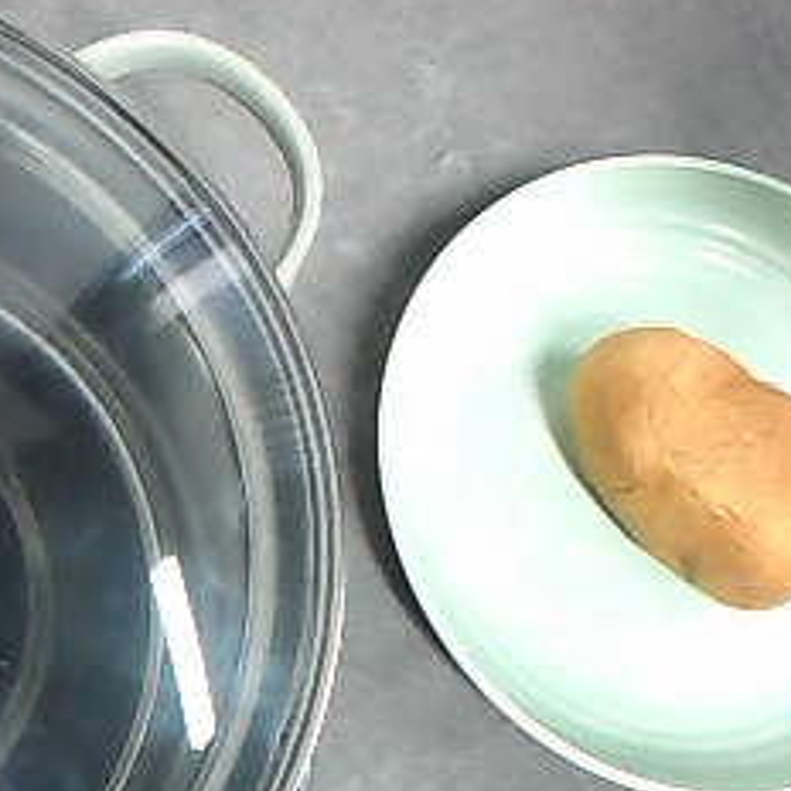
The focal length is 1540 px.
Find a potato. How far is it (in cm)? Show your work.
Location: (704, 458)
Edge pixels: (648, 546), (758, 381)
Span in pixels = sqrt((758 - 648)^2 + (546 - 381)^2) = 198 px
Physical span: about 5.9 cm
Depth = focal length * physical span / span in pixels = 1540 * 5.9 / 198 = 45.9 cm
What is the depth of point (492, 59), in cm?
52.4
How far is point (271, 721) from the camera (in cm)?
31.2
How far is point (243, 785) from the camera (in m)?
0.31
